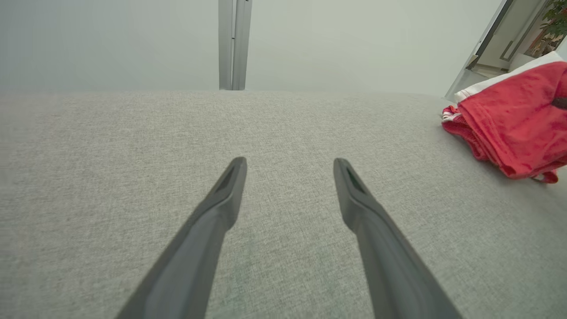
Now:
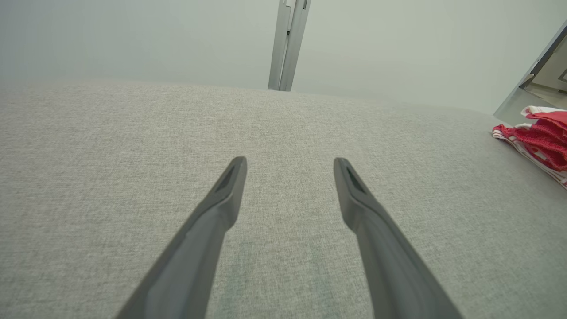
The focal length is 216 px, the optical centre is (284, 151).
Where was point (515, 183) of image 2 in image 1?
[466, 164]
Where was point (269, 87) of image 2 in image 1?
[221, 86]
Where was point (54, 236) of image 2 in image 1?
out of view
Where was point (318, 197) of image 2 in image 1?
[252, 212]
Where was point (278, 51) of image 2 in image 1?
[225, 48]
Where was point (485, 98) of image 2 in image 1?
[435, 81]
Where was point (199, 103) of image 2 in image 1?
[117, 113]
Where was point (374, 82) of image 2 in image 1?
[330, 74]
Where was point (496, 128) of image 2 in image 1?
[446, 110]
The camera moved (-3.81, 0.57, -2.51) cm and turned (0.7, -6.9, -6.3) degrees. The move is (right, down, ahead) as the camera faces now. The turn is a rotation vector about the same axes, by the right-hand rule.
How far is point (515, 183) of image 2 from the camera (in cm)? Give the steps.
Same point in image 1: (466, 164)
Lens distortion: too large to triangulate
Depth by eye ≈ 26.3 cm
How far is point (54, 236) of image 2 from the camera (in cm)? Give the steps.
Same point in image 1: out of view, so can't triangulate
Depth by eye ≈ 12.2 cm
